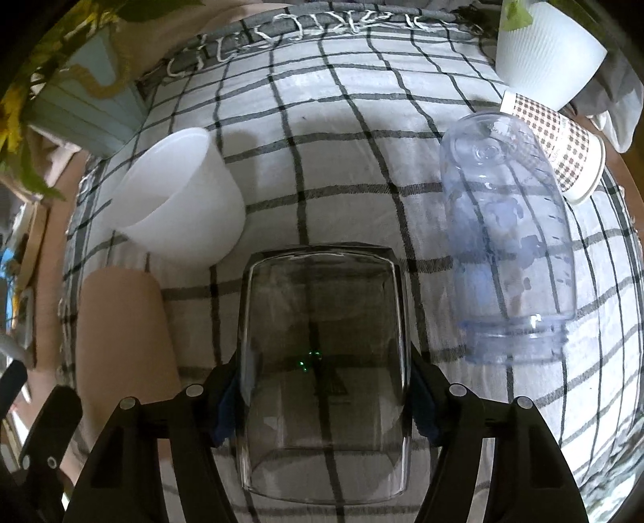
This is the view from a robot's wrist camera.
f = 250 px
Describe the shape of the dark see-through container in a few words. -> Rectangular with rounded corners
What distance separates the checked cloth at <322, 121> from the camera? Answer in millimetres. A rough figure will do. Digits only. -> 178
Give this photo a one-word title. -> Tableware
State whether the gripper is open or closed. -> The gripper is open.
